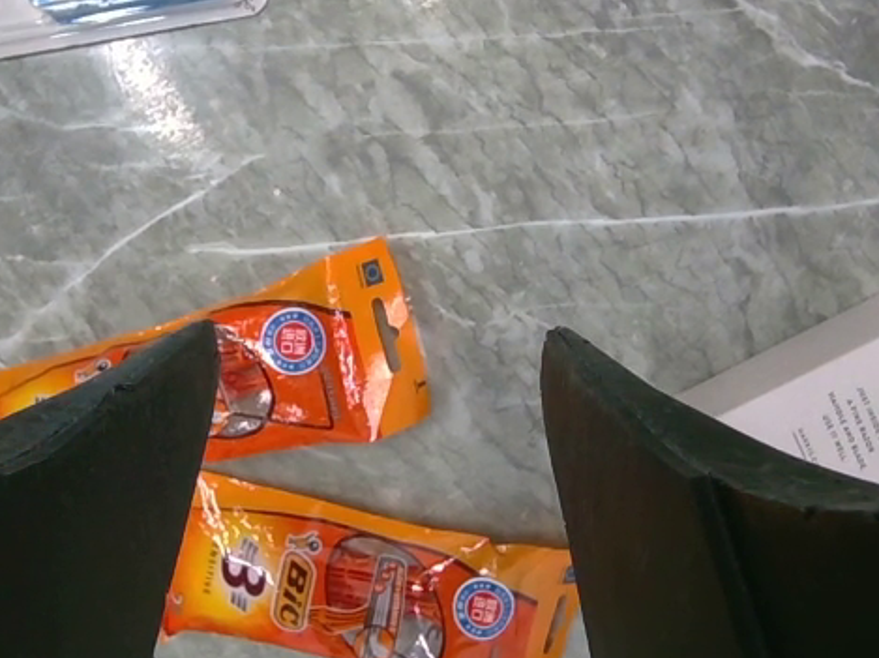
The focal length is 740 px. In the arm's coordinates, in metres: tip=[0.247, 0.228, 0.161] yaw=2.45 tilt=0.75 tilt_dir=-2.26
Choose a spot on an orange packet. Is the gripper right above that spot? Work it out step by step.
Orange packet: at (450, 612)
Where the gripper would land: (391, 255)
Gap right in the picture ≈ 0.023 m
Gap up in the picture ≈ -0.146 m
Picture right, in the arm's axes = (cos(yaw), sin(yaw)) = (cos(2.45), sin(2.45)) = (-0.770, 0.638)
Picture up, in the arm's axes = (-sin(yaw), cos(yaw)) = (-0.638, -0.770)
Move = gap right × picture right + gap up × picture up = 0.023 × (-0.770, 0.638) + (-0.146) × (-0.638, -0.770) = (0.075, 0.127) m
Goal = tip + move = (0.247, 0.228) + (0.075, 0.127) = (0.322, 0.355) m
Distance to move = √(0.075² + 0.127²) = 0.147 m
Lined up (within 0.02 m)? 0.147 ≥ 0.02, so no
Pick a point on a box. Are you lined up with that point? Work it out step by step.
Box: at (870, 396)
Where the gripper would land: (391, 255)
Gap right in the picture ≈ 0.178 m
Gap up in the picture ≈ -0.052 m
Picture right, in the arm's axes = (cos(yaw), sin(yaw)) = (cos(2.45), sin(2.45)) = (-0.770, 0.638)
Picture up, in the arm's axes = (-sin(yaw), cos(yaw)) = (-0.638, -0.770)
Move = gap right × picture right + gap up × picture up = 0.178 × (-0.770, 0.638) + (-0.052) × (-0.638, -0.770) = (-0.104, 0.154) m
Goal = tip + move = (0.247, 0.228) + (-0.104, 0.154) = (0.143, 0.382) m
Distance to move = √((-0.104)² + 0.154²) = 0.186 m
Lined up (within 0.02 m)? 0.186 ≥ 0.02, so no
